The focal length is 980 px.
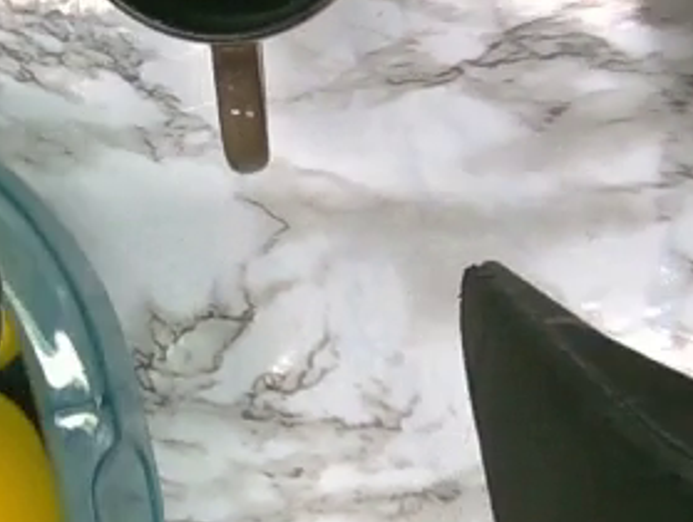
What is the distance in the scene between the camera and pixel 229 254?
0.933 feet

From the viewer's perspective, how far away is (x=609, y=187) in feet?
0.93

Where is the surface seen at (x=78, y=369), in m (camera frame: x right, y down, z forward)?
(-0.057, 0.023, 0.204)

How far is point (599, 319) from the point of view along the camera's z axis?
29.3 centimetres

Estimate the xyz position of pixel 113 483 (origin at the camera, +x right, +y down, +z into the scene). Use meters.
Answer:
(-0.051, 0.048, 0.212)

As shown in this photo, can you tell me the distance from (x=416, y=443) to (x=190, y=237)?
3.59 inches

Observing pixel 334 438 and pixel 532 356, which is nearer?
pixel 532 356

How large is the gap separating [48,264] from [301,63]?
0.343 feet

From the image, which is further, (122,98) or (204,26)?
(122,98)

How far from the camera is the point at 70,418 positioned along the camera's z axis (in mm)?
205

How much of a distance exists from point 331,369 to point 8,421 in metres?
0.10

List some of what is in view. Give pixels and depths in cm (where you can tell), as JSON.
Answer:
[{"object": "fruit tub", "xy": [93, 379], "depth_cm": 20.5}, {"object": "worktop", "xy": [463, 379]}]

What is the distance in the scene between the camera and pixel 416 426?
0.978 feet

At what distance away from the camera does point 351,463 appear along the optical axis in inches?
11.81

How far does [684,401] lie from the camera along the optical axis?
96 mm

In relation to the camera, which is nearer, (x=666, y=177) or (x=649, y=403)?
(x=649, y=403)

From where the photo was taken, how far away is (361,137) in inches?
10.96

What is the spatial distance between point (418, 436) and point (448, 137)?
0.293ft
